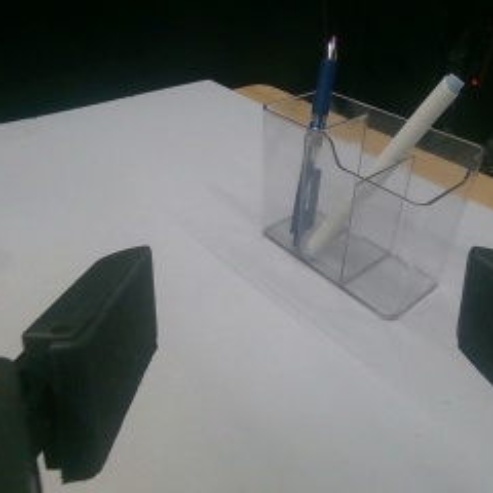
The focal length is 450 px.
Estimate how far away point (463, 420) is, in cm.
22.6
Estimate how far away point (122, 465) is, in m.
0.203
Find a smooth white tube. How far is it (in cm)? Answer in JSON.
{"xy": [395, 153], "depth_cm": 27.3}
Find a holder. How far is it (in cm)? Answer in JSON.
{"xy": [391, 212], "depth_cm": 24.1}
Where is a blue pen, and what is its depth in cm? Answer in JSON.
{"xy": [311, 175], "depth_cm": 28.0}
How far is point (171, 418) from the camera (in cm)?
22.3
